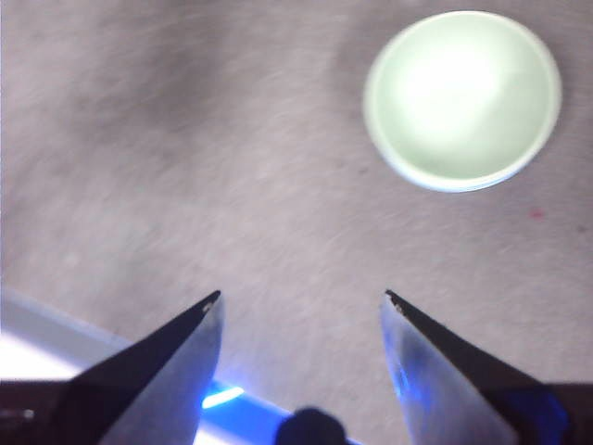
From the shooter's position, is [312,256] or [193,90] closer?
[312,256]

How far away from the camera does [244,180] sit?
450mm

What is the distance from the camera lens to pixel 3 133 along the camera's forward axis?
54.3 centimetres

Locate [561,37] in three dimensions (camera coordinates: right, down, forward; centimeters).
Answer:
(23.9, -17.1, 38.8)

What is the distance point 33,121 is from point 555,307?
618mm

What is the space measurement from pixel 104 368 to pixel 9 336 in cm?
54.8

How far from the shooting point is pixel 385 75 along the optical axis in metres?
0.34

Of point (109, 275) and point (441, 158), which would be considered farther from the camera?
point (109, 275)

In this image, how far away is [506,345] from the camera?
366 mm

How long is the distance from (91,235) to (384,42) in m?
0.39

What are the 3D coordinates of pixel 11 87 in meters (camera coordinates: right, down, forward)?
(-0.385, -0.176, 0.550)

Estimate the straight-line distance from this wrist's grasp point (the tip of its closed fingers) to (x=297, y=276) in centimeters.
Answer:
29.0

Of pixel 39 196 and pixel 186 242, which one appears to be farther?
pixel 39 196

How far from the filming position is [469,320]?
1.235 feet

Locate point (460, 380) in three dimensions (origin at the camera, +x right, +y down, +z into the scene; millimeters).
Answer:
(25, 25, 66)

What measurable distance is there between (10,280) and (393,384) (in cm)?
57.1

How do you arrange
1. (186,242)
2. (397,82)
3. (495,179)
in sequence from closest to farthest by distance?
1. (495,179)
2. (397,82)
3. (186,242)

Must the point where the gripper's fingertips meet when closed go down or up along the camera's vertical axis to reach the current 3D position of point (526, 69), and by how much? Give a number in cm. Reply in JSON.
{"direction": "up", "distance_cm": 14.3}

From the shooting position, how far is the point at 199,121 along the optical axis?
0.47 metres

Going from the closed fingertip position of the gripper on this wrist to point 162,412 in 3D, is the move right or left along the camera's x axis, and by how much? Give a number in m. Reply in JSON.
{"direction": "left", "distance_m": 0.018}

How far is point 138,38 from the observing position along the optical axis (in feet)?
1.67

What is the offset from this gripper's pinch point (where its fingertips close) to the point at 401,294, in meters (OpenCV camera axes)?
(0.092, 0.043, 0.260)

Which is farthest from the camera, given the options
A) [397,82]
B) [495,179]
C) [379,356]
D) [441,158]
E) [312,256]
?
[312,256]

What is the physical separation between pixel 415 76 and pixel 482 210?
0.447 feet

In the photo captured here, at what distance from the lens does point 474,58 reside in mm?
357

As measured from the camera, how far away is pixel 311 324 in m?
0.41

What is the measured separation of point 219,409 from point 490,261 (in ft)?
1.18
